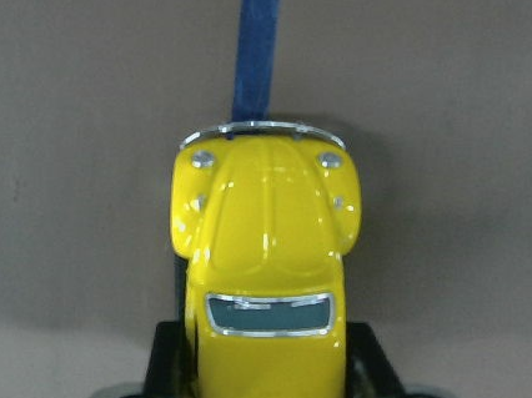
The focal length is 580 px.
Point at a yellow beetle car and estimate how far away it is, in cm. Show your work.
Pixel: (265, 191)
Opposite edges: (186, 283), (342, 283)
Size in the image = 342 − 186 = 156 px
True size ≈ 3.7 cm
Distance = focal length × true size ÷ size in the image = 580 × 3.7 ÷ 156 = 13.8 cm
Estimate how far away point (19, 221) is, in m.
0.161
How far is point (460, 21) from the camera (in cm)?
15.7
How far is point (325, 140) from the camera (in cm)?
15.8
